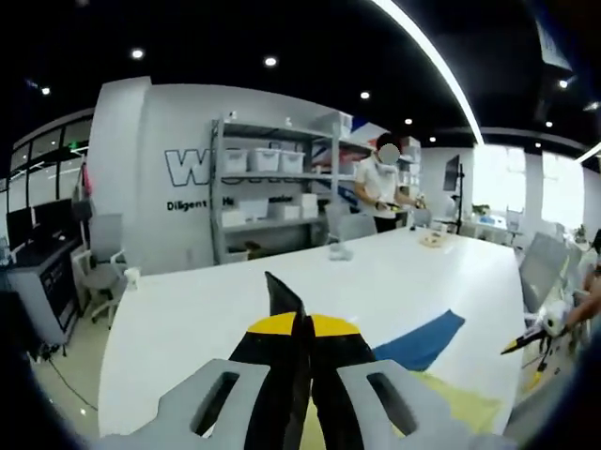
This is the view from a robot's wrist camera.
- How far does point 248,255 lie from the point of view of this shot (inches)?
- 88.1 inches
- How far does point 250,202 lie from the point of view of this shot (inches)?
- 89.9 inches
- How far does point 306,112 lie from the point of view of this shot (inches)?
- 115.0 inches
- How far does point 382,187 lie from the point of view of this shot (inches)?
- 64.9 inches
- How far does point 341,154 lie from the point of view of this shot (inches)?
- 132.9 inches
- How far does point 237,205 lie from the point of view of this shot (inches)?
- 92.2 inches
